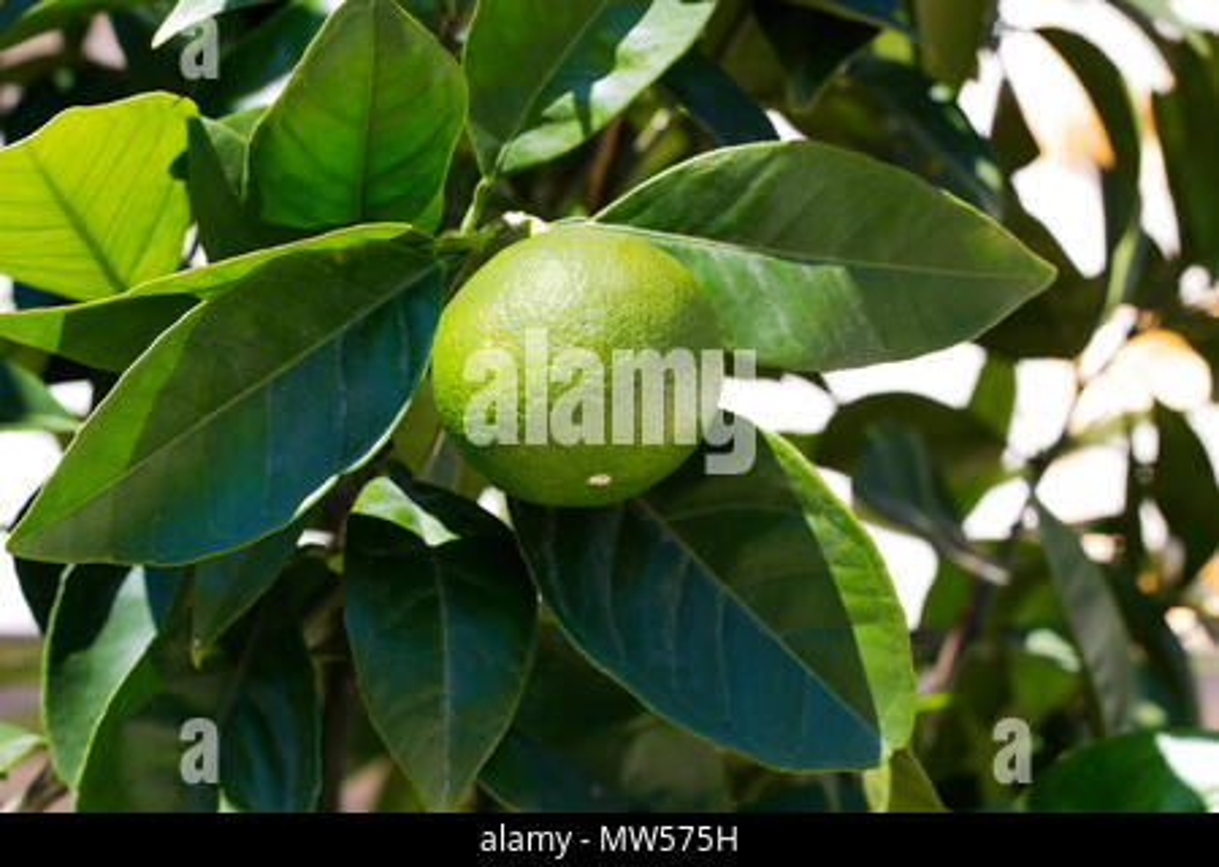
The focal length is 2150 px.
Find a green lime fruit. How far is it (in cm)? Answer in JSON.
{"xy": [578, 367], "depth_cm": 40.1}
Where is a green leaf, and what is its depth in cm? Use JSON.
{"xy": [827, 256], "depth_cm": 43.9}
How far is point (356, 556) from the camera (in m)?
0.445
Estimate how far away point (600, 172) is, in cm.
62.2
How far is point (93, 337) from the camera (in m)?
0.429
